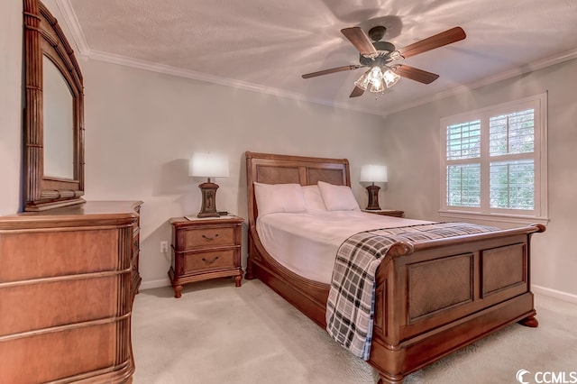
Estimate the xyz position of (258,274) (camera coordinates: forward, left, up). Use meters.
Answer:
(3.45, 0.37, -1.02)

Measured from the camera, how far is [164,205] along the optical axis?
3270 mm

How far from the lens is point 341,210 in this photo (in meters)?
3.78

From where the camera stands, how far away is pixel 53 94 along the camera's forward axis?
1.89 metres

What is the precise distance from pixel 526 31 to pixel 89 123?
4.23m

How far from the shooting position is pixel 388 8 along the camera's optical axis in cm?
216

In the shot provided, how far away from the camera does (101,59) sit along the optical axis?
2938mm

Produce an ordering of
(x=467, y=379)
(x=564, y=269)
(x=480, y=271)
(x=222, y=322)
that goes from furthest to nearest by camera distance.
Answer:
(x=564, y=269) → (x=222, y=322) → (x=480, y=271) → (x=467, y=379)

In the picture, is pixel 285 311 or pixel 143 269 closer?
pixel 285 311

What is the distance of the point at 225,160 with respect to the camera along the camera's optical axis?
327 centimetres

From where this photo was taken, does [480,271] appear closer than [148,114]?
Yes

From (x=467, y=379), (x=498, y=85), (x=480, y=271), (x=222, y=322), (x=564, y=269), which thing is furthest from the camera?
(x=498, y=85)

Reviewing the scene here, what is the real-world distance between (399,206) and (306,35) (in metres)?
3.20

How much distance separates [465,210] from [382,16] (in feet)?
9.03

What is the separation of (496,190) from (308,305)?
9.27 ft

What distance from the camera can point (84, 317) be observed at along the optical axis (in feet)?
4.38

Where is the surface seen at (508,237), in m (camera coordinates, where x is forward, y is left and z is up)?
(2.15, -1.70, -0.35)

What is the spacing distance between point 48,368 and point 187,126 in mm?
2653

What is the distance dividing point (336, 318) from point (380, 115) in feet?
13.2

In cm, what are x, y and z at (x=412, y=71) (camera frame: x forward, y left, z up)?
(246, -109, 106)

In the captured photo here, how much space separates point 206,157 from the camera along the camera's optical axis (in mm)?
3141

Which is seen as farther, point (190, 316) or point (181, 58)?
point (181, 58)

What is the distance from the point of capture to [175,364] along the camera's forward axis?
5.91 ft
